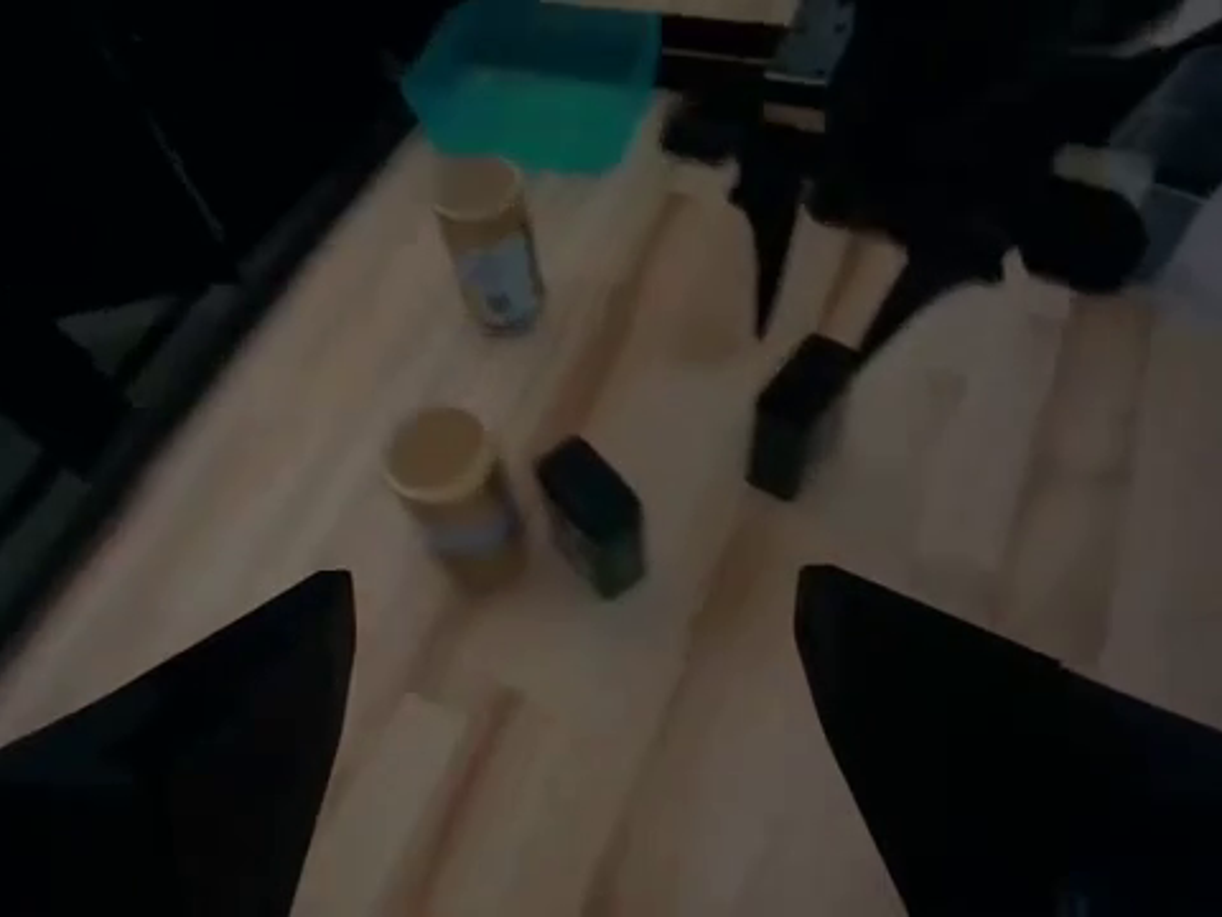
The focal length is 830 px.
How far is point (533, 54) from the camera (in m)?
0.73
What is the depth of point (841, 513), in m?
0.47
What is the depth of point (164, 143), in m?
1.63
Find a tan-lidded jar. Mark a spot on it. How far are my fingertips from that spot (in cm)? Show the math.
Where the fingertips would meet: at (581, 609), depth: about 11.0 cm
Tan-lidded jar: at (444, 469), depth: about 40.3 cm
Ahead = object depth - fingertip depth = 40.3 - 11.0 = 29.3 cm
Right of the fingertips: about -4.0 cm
Down from the fingertips: about -1.7 cm
Distance = sqrt(ahead^2 + right^2 + down^2) = sqrt(29.3^2 + (-4.0)^2 + (-1.7)^2) = 29.6 cm
